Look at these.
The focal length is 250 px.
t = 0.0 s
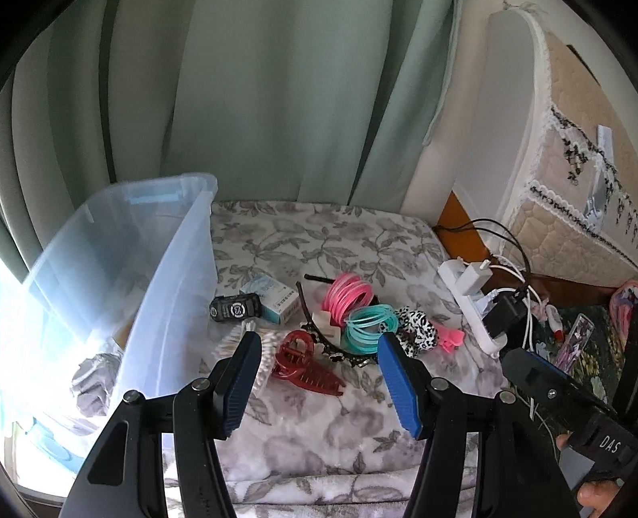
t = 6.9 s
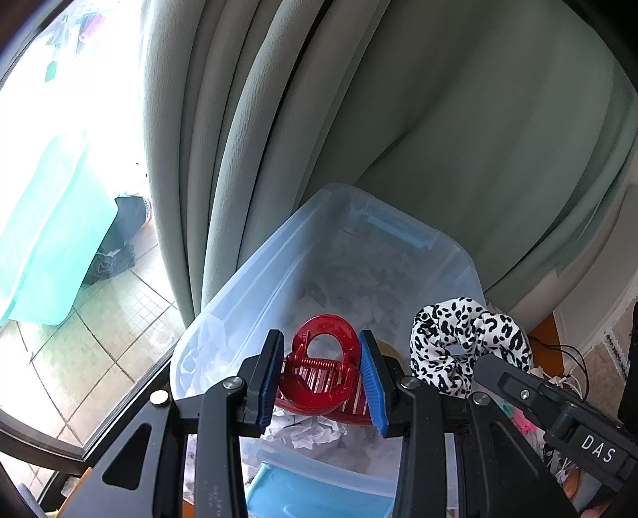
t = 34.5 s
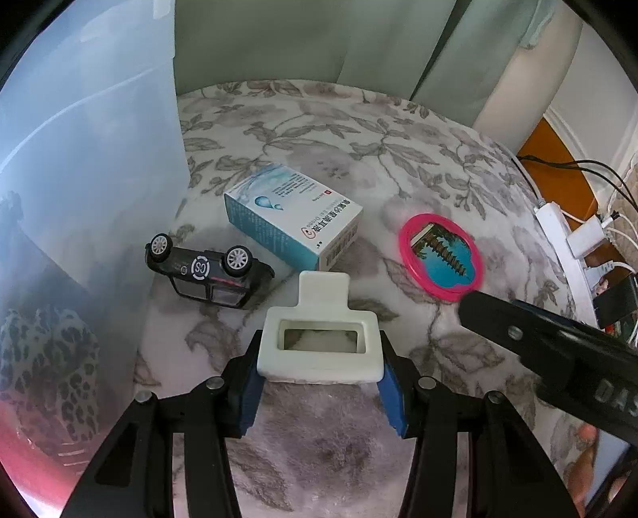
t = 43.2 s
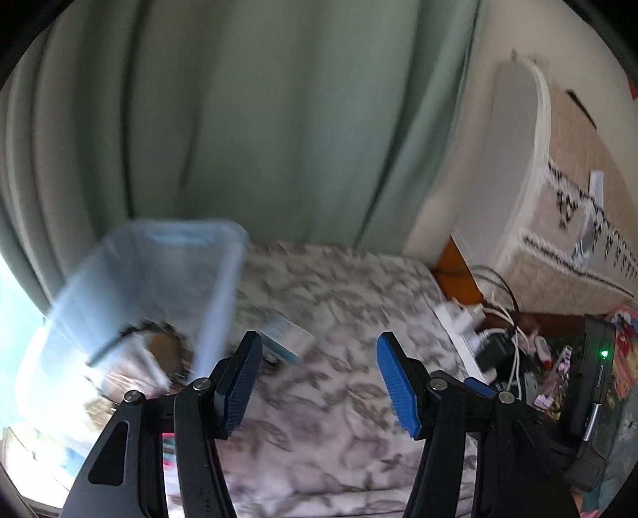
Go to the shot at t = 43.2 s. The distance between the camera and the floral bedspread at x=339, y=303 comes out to 38.1 cm.
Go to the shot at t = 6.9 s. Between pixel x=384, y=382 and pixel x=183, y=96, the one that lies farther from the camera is pixel x=183, y=96.
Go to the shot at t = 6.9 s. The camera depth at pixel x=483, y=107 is 30.1 cm.
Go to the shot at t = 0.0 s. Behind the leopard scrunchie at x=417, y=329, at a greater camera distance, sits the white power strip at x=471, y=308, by 7.0 cm.
